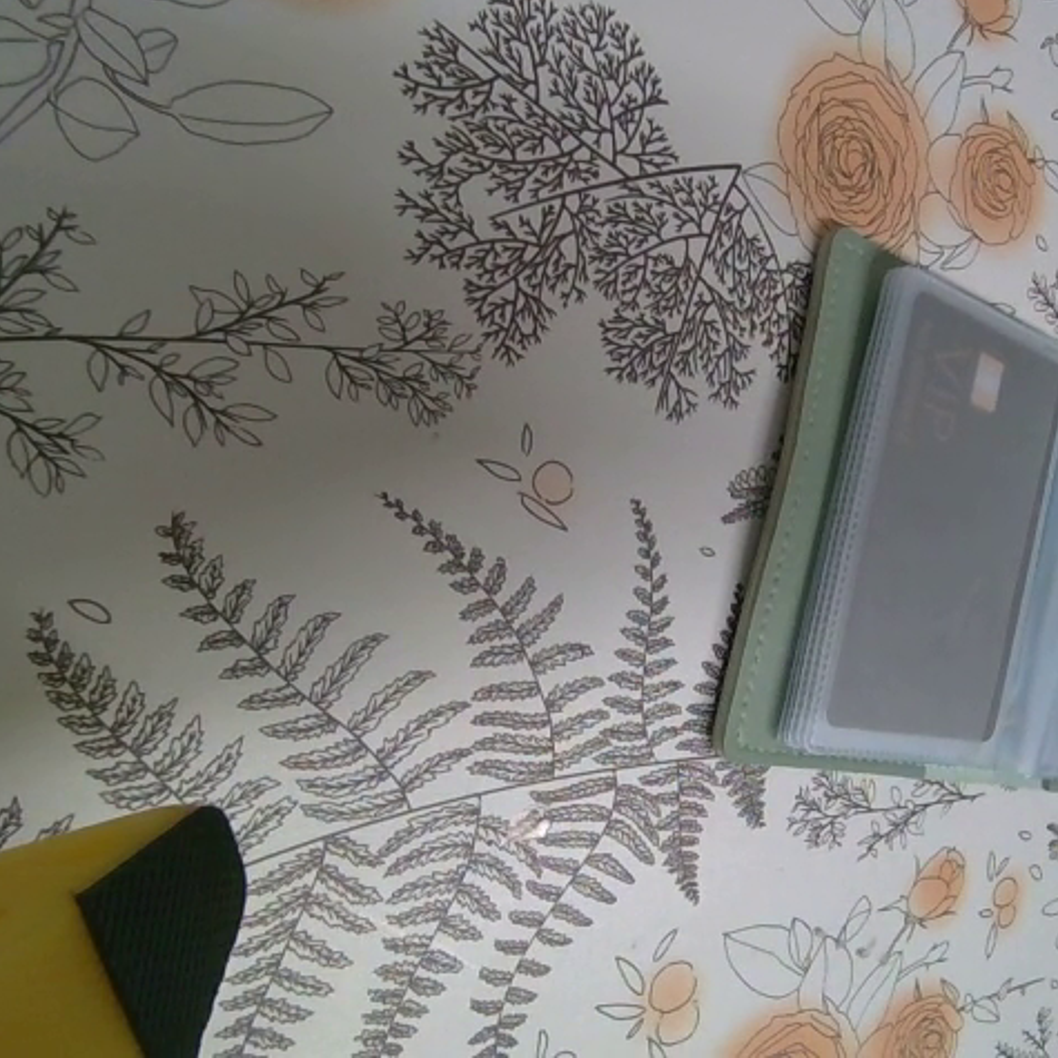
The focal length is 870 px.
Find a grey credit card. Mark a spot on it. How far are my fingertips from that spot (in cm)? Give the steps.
Where the fingertips would meet: pixel (659, 842), depth ≈ 9.4 cm
Grey credit card: pixel (949, 506), depth ≈ 17.7 cm
Forward = object depth − fingertip depth = 17.7 − 9.4 = 8.3 cm
Right of the fingertips ≈ 6.1 cm
Down from the fingertips ≈ -3.8 cm
Distance = √(forward² + right² + down²) = √(8.3² + 6.1² + (-3.8)²) = 11.0 cm
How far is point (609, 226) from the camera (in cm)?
14.6
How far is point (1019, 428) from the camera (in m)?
0.187
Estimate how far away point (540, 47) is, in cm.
13.7
